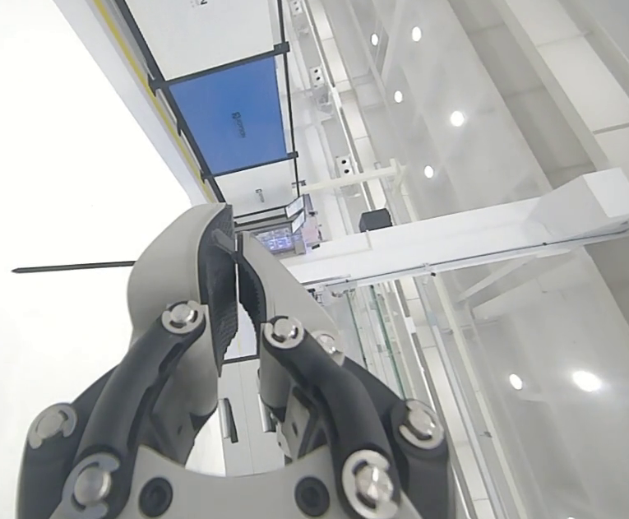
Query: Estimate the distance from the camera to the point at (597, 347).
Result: 337.9 centimetres
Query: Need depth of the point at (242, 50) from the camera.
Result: 225.4 centimetres
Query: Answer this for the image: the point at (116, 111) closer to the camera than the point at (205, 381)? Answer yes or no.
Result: no
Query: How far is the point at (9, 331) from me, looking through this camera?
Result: 22.5 centimetres
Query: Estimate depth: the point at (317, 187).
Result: 480.6 centimetres
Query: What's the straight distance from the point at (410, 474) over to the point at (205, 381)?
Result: 4.9 centimetres
